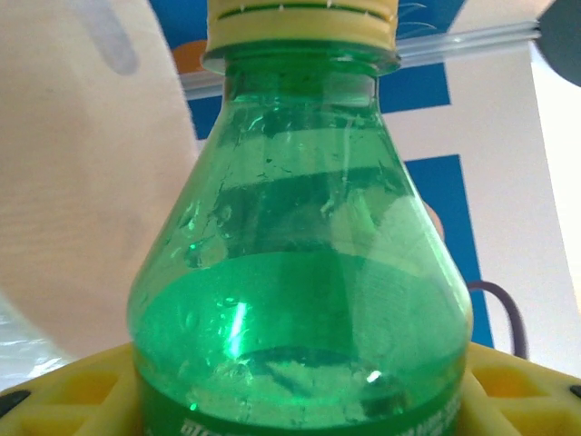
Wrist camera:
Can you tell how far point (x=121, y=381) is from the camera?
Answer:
Roughly 6.7 cm
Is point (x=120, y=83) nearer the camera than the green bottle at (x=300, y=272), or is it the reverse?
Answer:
The green bottle at (x=300, y=272)
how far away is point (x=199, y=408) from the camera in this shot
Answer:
Roughly 5.2 cm
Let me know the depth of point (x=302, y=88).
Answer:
Roughly 6.3 cm
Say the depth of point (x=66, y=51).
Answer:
Roughly 28.4 cm
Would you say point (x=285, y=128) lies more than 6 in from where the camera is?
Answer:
No
